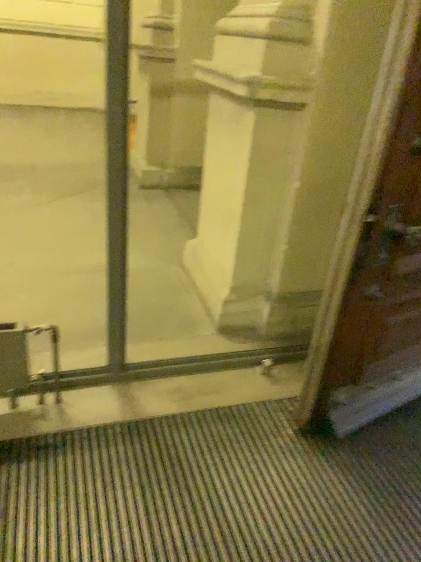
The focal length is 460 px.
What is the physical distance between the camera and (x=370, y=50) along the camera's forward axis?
2047 millimetres

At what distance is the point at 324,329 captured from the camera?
1728 mm

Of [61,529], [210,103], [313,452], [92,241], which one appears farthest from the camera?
[92,241]

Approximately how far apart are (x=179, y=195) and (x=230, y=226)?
2284 millimetres

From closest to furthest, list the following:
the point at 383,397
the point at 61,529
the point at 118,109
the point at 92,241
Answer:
the point at 61,529 < the point at 118,109 < the point at 383,397 < the point at 92,241

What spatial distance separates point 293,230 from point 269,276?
1.03 feet

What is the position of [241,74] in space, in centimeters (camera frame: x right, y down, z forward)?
(15, -98, 228)

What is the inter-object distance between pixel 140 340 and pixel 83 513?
1015 millimetres

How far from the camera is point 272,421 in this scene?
6.62 ft

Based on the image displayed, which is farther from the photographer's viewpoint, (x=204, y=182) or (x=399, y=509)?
(x=204, y=182)

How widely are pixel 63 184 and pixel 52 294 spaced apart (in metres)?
2.14

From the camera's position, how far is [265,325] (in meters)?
2.59

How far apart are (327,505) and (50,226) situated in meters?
2.90

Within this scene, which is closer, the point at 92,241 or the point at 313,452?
the point at 313,452

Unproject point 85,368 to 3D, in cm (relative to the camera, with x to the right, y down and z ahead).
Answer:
(-58, 44, 217)

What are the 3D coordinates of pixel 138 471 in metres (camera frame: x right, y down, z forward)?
(-0.27, 0.73, 1.73)

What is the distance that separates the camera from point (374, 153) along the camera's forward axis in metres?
1.43

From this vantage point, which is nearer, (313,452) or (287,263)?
(313,452)

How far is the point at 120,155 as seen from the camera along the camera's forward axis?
174 centimetres

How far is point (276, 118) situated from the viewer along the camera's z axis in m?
2.20

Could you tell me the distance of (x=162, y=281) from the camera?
308 centimetres

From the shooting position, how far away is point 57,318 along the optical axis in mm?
2574

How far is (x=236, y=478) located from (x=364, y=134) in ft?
4.25
